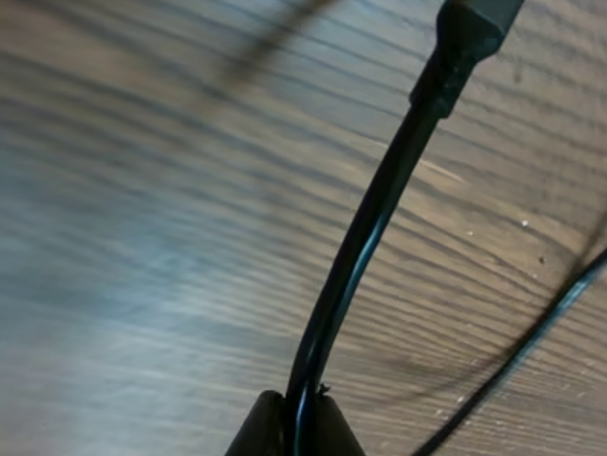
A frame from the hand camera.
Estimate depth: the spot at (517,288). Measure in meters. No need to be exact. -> about 0.18 meters
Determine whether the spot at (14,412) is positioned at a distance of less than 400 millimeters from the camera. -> yep
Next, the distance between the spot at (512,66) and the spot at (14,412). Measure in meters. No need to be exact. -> about 0.19 meters
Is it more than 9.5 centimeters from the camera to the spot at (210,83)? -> yep
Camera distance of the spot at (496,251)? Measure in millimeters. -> about 169 millimeters
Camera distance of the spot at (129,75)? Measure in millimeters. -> about 115 millimeters
